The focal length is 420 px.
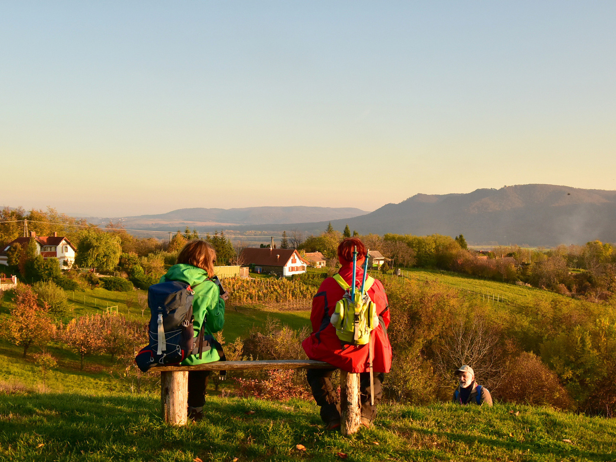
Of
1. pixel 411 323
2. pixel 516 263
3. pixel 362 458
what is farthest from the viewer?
pixel 516 263

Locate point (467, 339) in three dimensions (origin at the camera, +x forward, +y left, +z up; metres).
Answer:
(30.91, -11.67, -7.97)

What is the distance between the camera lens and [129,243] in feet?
217

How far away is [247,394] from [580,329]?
24.0 meters

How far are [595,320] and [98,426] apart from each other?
37.8m

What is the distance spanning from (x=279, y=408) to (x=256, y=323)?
32.4 meters

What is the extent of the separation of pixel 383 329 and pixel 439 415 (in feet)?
6.26

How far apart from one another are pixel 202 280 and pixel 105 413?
230 centimetres

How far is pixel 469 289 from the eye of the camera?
58.0 meters

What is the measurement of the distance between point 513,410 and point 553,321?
109 feet

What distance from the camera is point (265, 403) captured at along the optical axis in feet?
20.2

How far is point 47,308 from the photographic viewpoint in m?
30.7

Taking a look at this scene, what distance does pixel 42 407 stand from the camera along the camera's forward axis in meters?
5.37

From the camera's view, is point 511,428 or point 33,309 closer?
point 511,428

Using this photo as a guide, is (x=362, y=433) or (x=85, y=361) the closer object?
(x=362, y=433)

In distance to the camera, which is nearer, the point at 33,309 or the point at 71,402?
the point at 71,402

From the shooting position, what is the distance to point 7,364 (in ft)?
79.3

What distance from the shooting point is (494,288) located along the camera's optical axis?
6141 centimetres

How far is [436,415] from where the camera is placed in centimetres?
561

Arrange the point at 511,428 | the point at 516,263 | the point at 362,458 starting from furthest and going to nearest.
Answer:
the point at 516,263, the point at 511,428, the point at 362,458

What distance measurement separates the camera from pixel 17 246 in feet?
149

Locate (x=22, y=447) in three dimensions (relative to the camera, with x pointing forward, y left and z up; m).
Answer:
(3.97, 2.64, -2.01)

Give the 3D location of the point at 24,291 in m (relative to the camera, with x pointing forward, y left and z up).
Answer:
(32.31, 21.34, -4.61)
